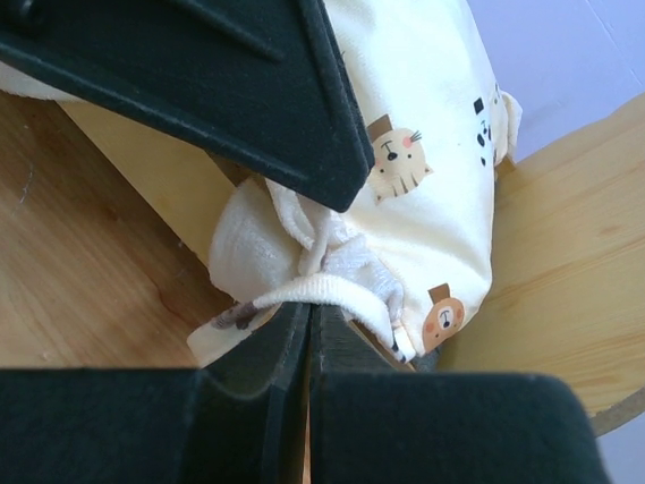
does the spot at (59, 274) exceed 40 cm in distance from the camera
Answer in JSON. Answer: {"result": false}
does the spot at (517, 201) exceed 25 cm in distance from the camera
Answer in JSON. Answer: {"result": true}
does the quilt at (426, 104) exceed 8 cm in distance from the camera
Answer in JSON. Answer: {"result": true}
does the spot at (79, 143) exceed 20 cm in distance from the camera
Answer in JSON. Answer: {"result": true}
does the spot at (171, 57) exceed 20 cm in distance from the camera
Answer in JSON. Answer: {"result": false}
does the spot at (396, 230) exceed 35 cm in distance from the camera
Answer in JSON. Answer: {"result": false}
